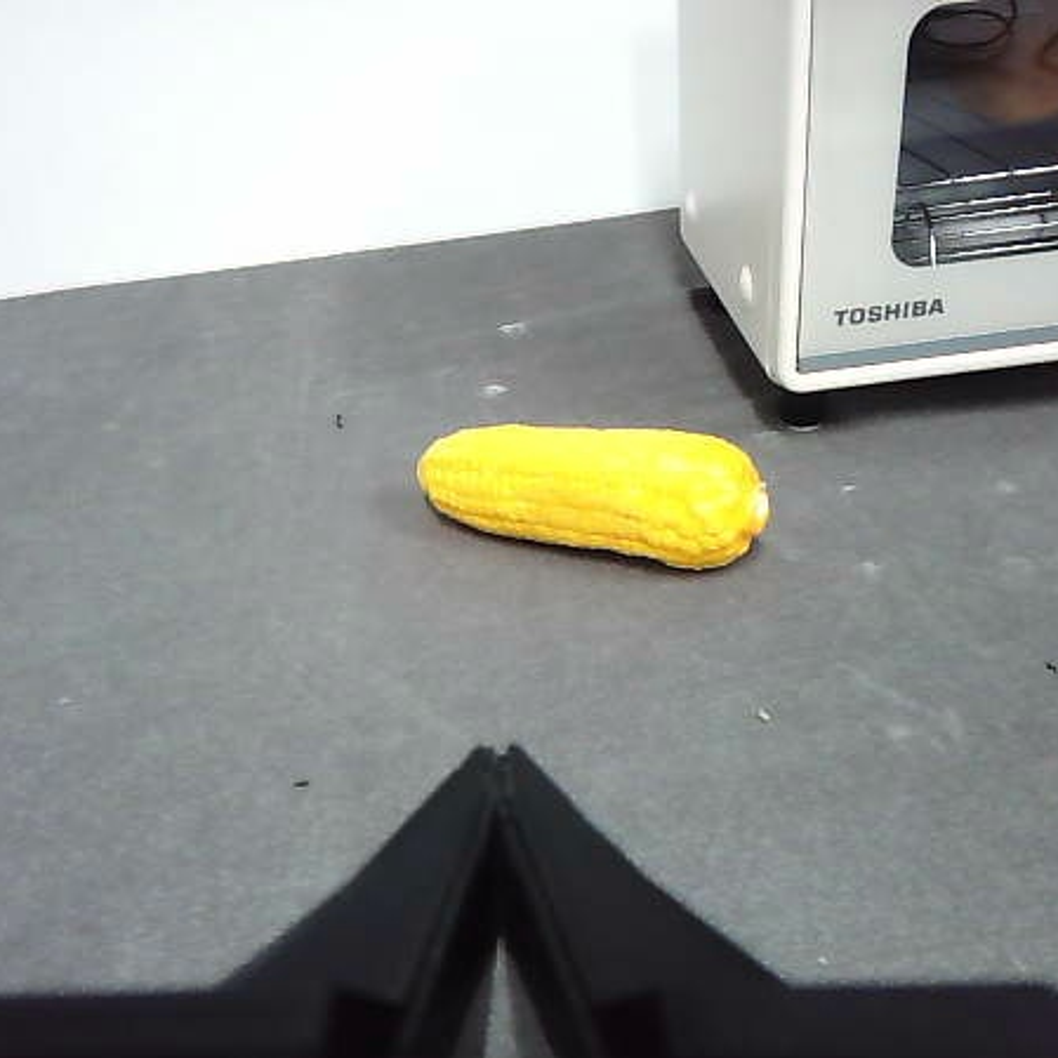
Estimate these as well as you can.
camera depth of the oven: 15 inches
the corn observed depth: 14 inches
